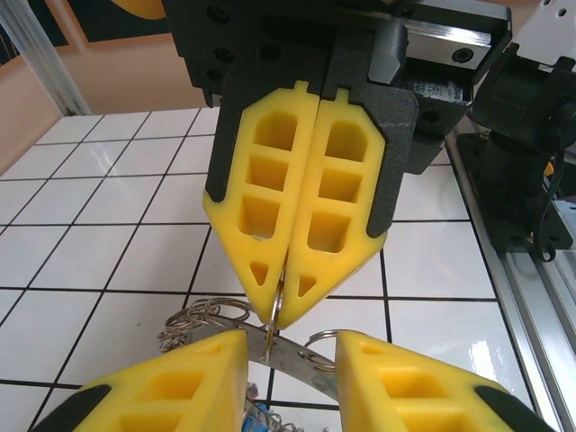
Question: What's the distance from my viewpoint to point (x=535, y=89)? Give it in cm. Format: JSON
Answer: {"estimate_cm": 30.4}

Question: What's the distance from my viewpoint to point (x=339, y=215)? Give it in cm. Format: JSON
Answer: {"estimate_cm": 9.5}

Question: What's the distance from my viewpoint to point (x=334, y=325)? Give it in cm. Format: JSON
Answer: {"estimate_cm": 32.6}

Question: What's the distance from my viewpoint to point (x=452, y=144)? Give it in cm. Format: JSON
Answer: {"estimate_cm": 48.3}

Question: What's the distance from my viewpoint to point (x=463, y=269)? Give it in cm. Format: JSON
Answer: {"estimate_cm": 34.8}

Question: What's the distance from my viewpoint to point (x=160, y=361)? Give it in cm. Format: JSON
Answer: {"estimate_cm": 7.4}

